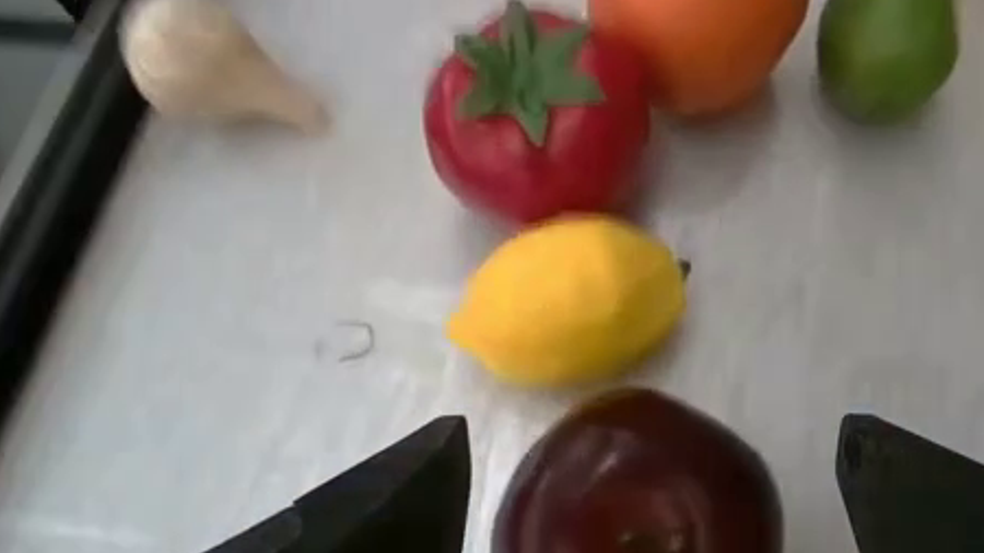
Query: Rotate the picture 90 degrees anticlockwise: which edge, bottom or top, is the lime now closer to?
(1) top (2) bottom
Result: 1
Query: If this photo were printed and then turned round through a half circle, which side would the lime be on, right or left?
(1) right (2) left
Result: 2
Query: Would `dist(the dark red apple) > dist(the lime)` evaluate to true, with dist measured from the camera?
(1) no (2) yes
Result: 1
Query: If the picture were mirrored top-to-bottom, would the tomato at x=536, y=112 then sit nearer the top edge than the dark red apple?
(1) no (2) yes
Result: 1
